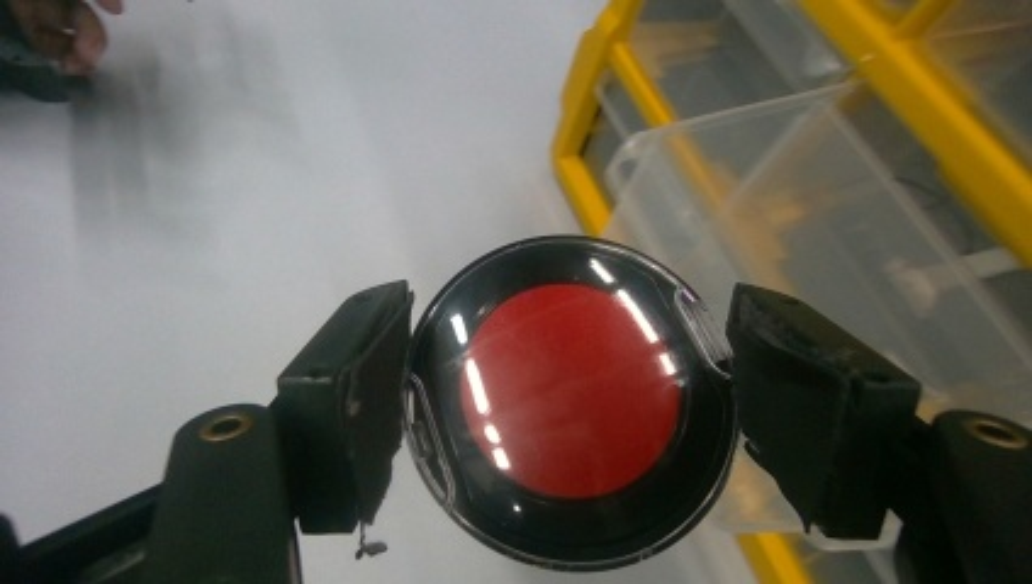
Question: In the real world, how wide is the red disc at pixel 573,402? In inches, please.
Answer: about 1.3in

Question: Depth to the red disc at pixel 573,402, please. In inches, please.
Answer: about 3.2in

